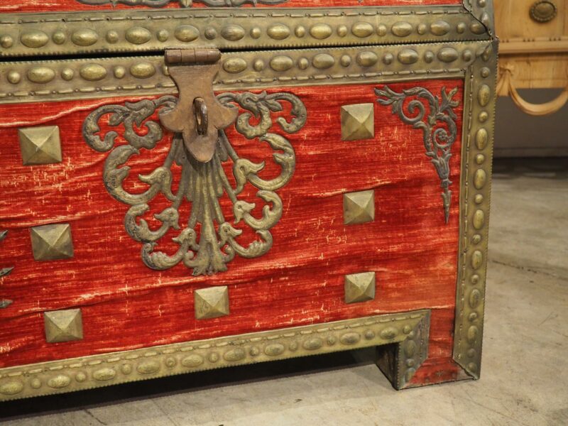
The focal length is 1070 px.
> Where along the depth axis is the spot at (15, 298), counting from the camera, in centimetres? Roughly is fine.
Roughly 119 cm.
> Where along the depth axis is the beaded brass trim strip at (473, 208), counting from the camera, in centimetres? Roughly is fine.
Roughly 130 cm.
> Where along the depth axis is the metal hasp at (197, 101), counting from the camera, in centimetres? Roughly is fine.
Roughly 117 cm.
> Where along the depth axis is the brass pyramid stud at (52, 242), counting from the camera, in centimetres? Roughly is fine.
Roughly 118 cm.
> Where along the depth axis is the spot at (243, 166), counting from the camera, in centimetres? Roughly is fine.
Roughly 122 cm.
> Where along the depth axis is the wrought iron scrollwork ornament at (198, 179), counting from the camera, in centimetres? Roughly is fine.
Roughly 121 cm.
